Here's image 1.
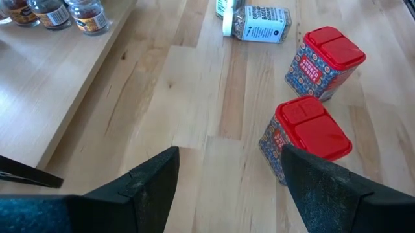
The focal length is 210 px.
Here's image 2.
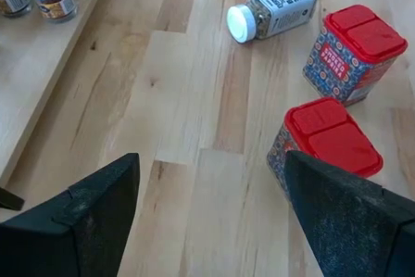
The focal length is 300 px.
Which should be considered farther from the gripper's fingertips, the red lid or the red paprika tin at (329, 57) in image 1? red paprika tin
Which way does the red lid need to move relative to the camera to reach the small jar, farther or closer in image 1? farther
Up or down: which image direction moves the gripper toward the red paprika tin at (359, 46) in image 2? up
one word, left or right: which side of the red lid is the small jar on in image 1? left
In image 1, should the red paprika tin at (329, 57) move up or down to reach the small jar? up
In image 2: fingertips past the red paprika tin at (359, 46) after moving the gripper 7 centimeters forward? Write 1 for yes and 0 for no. 0
